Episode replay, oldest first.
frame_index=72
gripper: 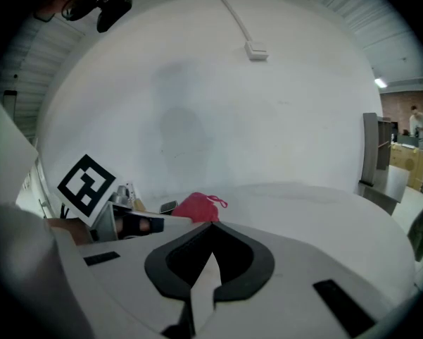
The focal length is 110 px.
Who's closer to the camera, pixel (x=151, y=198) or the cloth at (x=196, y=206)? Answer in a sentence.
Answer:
Pretty sure it's the cloth at (x=196, y=206).
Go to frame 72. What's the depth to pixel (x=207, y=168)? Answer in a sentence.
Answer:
I'd say 17.4 inches.
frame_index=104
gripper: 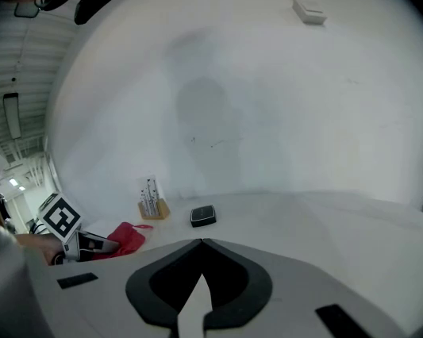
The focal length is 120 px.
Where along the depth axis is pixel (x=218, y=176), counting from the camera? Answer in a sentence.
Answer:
It's 15.6 inches away.
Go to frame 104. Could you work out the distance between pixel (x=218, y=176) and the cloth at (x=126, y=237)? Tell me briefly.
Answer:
Approximately 12.6 inches.
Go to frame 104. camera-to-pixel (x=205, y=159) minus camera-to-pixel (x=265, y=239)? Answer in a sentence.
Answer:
Depth difference is 7.6 inches.
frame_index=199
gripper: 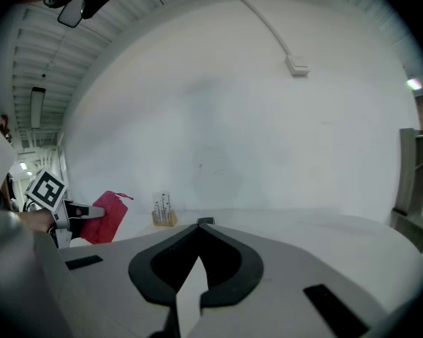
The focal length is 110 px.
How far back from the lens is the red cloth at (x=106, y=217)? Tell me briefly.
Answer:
8.3 inches or so.
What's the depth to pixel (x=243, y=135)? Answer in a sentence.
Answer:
I'd estimate 16.2 inches.
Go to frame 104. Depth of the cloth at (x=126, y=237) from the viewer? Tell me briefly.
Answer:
9.2 inches.
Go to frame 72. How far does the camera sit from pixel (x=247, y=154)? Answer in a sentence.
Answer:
It's 16.4 inches away.
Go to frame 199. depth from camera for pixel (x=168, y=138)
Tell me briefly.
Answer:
19.2 inches.
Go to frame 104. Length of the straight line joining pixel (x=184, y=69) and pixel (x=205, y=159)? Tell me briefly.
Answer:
About 12.1 inches apart.
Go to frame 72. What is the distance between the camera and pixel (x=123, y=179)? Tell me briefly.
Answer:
18.8 inches from the camera.
